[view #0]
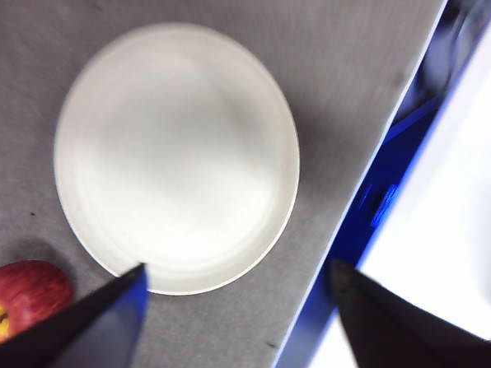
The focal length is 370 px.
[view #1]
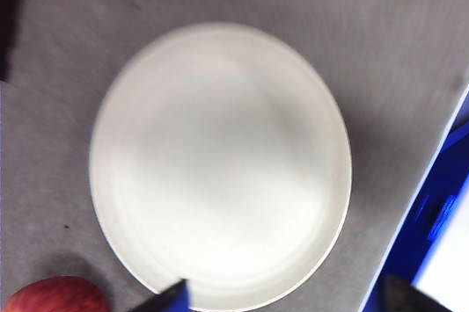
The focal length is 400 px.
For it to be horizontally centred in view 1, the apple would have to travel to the right.
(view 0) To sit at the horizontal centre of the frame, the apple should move right.
